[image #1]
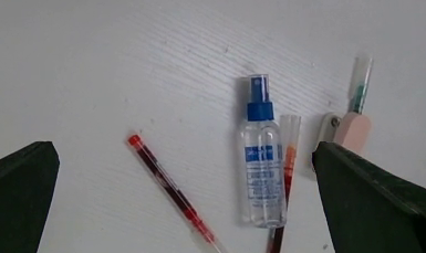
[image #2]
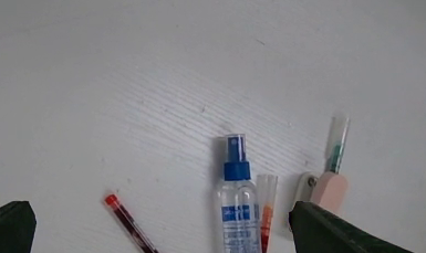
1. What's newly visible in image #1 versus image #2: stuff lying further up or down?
down
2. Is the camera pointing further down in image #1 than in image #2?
yes
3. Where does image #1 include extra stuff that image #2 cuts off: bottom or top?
bottom
